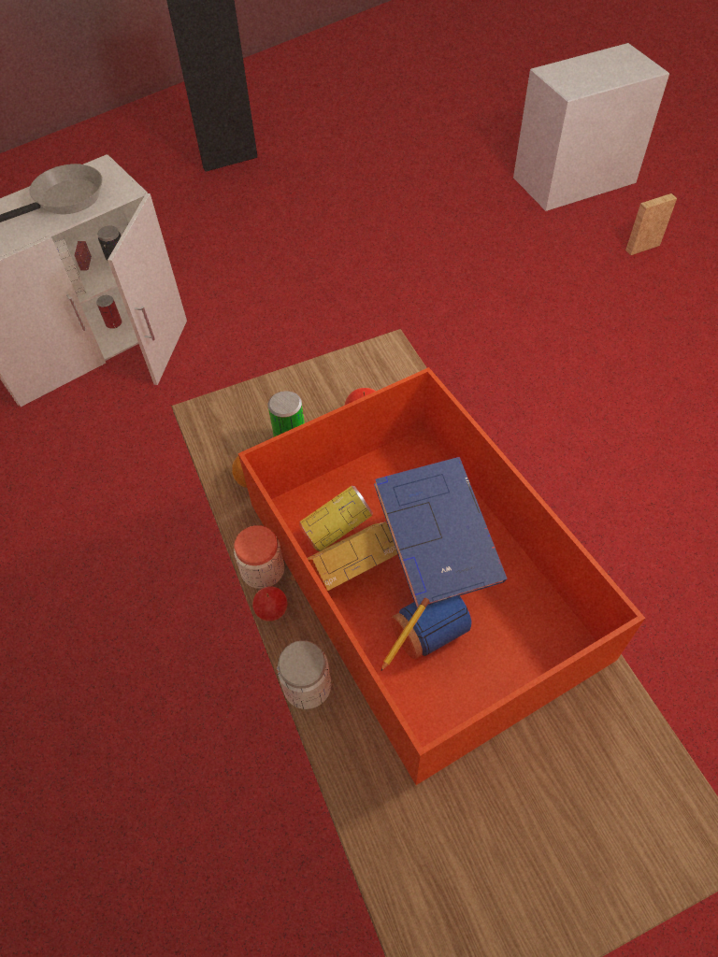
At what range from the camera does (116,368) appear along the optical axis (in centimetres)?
286.9

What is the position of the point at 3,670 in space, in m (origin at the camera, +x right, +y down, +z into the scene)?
(-1.036, 0.560, 2.189)

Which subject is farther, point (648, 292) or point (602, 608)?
point (648, 292)

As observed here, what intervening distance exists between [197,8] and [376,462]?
8.236 feet

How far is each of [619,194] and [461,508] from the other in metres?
2.699

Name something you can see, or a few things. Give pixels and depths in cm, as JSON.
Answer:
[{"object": "jar", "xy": [432, 625], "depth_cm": 122.3}, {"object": "book", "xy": [438, 532], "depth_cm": 126.4}]

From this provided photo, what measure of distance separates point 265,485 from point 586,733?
27.83 inches

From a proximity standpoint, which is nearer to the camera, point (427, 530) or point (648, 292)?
point (427, 530)

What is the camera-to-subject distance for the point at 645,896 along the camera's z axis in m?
1.069

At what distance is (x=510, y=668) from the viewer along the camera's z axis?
1.263 metres

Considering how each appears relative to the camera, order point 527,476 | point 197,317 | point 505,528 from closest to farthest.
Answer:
point 505,528, point 527,476, point 197,317

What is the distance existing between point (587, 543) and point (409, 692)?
1308 mm

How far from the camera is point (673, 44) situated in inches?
164.10

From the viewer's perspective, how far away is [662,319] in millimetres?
2940

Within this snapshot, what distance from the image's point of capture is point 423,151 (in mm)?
3640

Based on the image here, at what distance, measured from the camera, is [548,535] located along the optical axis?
1278 millimetres

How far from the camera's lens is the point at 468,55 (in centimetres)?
416.1

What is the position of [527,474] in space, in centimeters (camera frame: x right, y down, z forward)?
(56.9, -1.4, 253.5)
